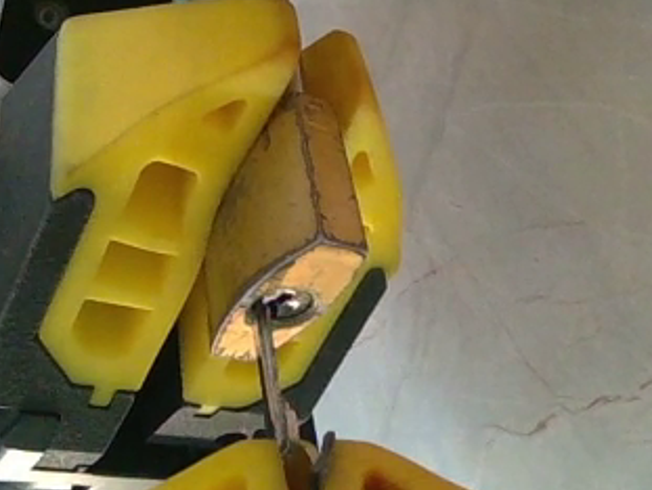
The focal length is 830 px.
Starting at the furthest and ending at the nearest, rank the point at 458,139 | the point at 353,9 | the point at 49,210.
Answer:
the point at 353,9 → the point at 458,139 → the point at 49,210

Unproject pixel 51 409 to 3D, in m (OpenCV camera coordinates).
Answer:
(-0.043, 0.026, 0.129)

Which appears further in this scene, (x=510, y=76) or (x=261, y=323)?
(x=510, y=76)

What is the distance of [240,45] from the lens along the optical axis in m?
0.11

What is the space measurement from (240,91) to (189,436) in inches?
2.74

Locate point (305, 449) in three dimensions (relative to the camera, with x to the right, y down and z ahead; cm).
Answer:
(-0.2, 2.2, 8.9)

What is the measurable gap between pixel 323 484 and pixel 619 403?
0.399 ft

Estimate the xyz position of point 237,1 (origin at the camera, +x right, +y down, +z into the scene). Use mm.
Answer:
(-13, -36, 117)

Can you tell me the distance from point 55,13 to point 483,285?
0.419 feet

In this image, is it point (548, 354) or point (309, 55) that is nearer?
point (309, 55)

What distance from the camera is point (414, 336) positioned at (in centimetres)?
25.5

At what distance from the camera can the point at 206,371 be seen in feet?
0.45

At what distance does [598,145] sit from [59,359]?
0.392 ft

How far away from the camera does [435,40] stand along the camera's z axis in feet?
0.74

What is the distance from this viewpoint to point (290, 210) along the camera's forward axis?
10.6 centimetres

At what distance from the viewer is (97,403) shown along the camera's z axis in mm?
132

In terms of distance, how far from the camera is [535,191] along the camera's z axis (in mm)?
198

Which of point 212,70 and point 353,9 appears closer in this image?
point 212,70

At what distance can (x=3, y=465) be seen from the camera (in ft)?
0.44

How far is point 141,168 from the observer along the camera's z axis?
0.11m

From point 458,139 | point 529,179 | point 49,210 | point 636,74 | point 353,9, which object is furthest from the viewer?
point 353,9

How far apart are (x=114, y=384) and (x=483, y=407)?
0.12 meters

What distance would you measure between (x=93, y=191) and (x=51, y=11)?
94 mm
